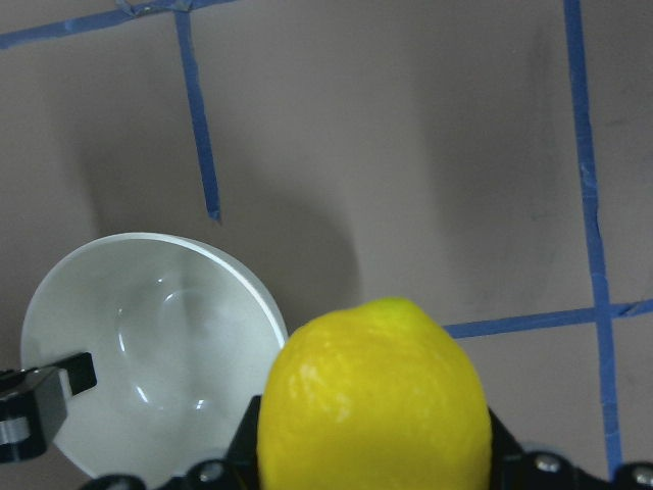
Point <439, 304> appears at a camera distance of 317 millimeters.
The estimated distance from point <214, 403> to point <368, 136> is 210 millimeters.
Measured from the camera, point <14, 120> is 325 millimeters away.
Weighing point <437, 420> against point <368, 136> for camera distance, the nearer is point <437, 420>.
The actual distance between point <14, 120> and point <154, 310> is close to 162 millimeters.
